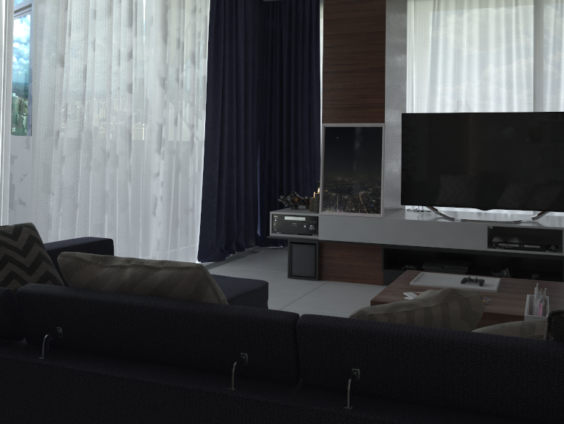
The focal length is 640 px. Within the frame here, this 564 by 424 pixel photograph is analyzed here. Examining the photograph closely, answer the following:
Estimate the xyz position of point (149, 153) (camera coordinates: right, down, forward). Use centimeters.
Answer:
(-101, -45, 490)

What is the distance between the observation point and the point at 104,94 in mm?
4305

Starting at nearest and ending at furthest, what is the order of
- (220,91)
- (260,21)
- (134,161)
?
(134,161), (220,91), (260,21)

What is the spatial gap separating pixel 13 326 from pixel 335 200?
3.29m

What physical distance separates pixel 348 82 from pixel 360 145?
1.62 feet

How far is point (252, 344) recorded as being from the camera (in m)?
1.56

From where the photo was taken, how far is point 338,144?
4.87 meters

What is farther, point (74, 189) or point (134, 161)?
point (134, 161)

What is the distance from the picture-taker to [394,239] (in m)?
4.72

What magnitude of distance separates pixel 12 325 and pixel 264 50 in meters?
5.16

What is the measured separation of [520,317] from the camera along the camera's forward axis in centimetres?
262

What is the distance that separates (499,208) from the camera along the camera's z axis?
4.61m

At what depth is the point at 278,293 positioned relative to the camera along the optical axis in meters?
4.55

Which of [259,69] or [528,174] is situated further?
[259,69]

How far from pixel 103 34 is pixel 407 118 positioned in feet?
7.51

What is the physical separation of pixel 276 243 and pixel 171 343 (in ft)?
16.6

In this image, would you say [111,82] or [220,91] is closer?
[111,82]

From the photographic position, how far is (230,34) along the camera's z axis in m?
5.90

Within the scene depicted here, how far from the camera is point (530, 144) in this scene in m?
4.49

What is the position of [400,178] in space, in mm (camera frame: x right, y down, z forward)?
(984, -273, 5301)

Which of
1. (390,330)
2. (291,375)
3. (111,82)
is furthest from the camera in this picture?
(111,82)

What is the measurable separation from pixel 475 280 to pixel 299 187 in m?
3.56

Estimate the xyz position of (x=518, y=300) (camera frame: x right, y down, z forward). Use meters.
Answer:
(1.05, 0.39, 2.87)
